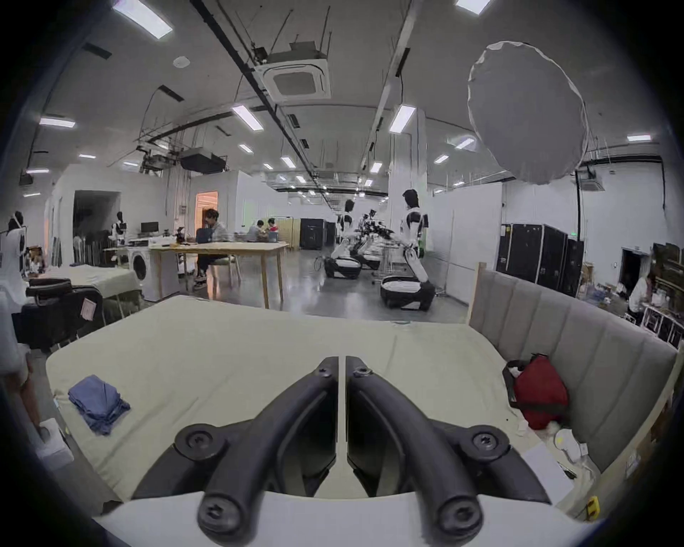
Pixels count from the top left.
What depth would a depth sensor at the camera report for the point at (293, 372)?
0.623 meters
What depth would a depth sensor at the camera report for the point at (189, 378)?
0.480 meters
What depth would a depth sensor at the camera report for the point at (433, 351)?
0.778 meters
